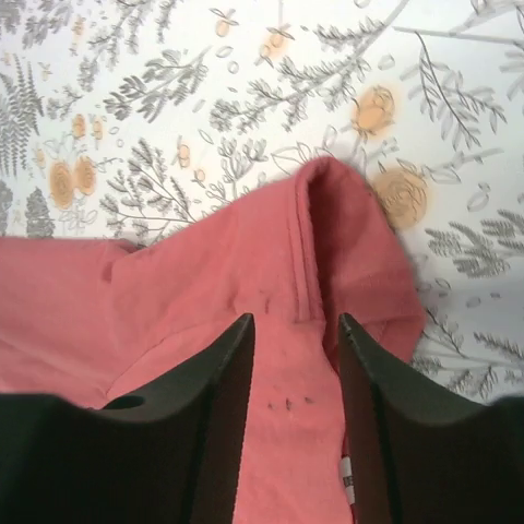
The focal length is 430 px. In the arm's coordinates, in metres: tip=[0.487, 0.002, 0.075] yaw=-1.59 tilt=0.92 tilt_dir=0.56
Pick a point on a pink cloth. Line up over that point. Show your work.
Pink cloth: at (82, 321)
Going straight down, the gripper lands at: (363, 296)
Error right in the picture ≈ -0.264 m
Error up in the picture ≈ -0.055 m
Picture right, in the arm's axes = (cos(yaw), sin(yaw)) = (cos(-1.59), sin(-1.59)) = (-0.019, -1.000)
Picture up, in the arm's axes = (-sin(yaw), cos(yaw)) = (1.000, -0.019)
Move = error right × picture right + error up × picture up = -0.264 × (-0.019, -1.000) + (-0.055) × (1.000, -0.019) = (-0.050, 0.265) m
Goal = tip + move = (0.487, 0.002) + (-0.050, 0.265) = (0.437, 0.267) m
Length of the move = √((-0.050)² + 0.265²) = 0.270 m
Lined up already (within 0.02 m)? 0.270 ≥ 0.02, so no
